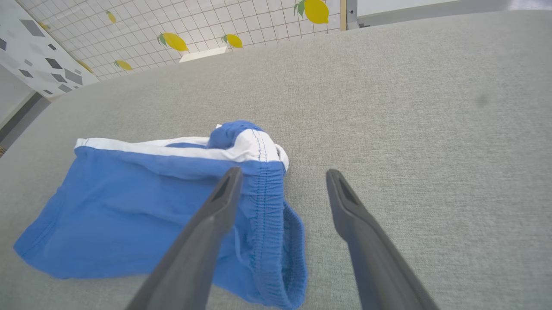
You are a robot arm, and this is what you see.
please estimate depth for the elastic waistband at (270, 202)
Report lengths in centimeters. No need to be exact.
Looking through the camera, the elastic waistband at (270, 202) is about 13 cm away.
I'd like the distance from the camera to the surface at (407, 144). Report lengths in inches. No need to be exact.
In camera coordinates, the surface at (407, 144) has a depth of 7 in.
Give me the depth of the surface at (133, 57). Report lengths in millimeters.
The surface at (133, 57) is at a depth of 953 mm.
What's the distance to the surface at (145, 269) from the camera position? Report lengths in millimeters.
Relative to the camera, the surface at (145, 269) sits at a depth of 178 mm.
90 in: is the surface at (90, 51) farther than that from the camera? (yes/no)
No.
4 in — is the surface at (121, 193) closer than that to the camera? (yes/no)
No.
